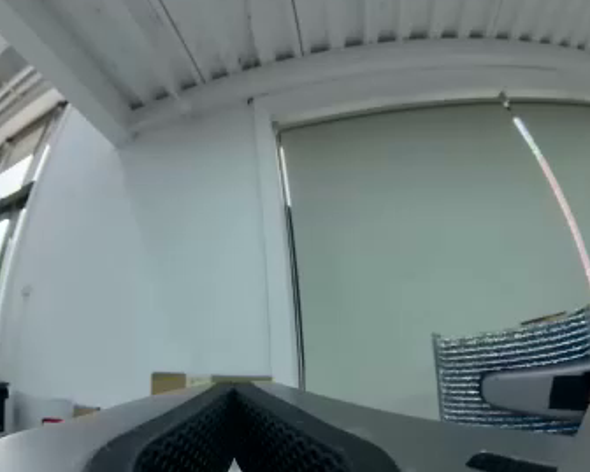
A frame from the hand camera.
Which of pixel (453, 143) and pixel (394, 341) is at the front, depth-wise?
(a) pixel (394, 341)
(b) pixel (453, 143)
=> (a)
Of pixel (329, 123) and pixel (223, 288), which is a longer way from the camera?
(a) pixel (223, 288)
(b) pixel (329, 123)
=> (b)
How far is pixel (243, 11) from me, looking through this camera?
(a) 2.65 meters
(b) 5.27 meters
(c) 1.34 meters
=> (c)
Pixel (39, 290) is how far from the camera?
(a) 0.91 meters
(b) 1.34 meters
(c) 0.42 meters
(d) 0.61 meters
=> (b)
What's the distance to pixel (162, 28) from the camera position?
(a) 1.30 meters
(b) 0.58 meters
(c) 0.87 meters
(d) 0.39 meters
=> (a)
